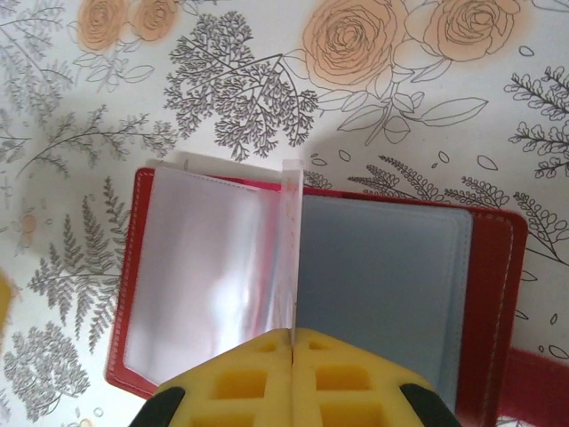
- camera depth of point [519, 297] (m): 0.11
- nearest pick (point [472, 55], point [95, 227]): point [472, 55]
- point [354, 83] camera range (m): 0.13
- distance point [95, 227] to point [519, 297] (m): 0.19
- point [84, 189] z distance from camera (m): 0.19
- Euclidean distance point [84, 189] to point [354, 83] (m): 0.15
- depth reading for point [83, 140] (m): 0.19
